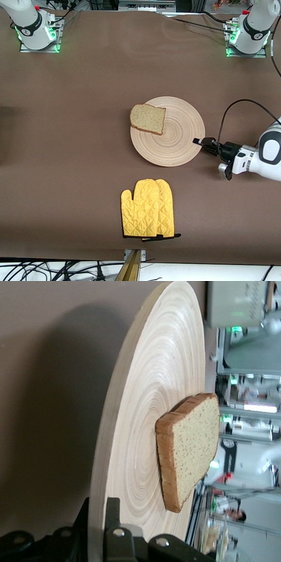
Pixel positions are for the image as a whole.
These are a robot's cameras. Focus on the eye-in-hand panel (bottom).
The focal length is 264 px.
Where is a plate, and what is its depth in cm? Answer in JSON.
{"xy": [135, 451], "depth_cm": 22.2}
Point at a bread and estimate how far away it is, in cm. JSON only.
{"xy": [189, 451], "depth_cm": 30.4}
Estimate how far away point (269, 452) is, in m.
0.902
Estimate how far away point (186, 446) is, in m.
0.295
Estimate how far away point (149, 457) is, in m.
0.262
